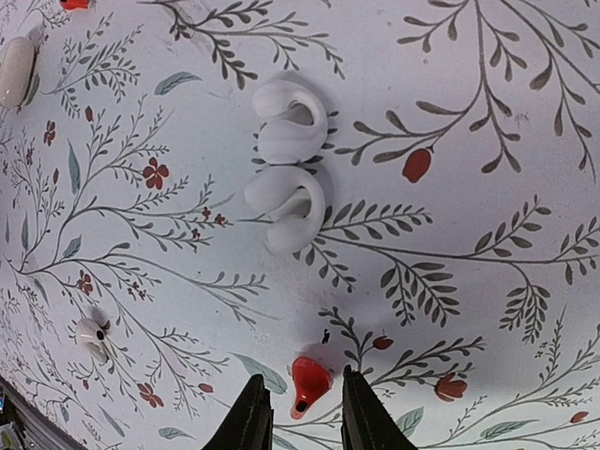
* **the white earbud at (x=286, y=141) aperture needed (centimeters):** 2
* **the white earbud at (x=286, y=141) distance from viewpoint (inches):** 4
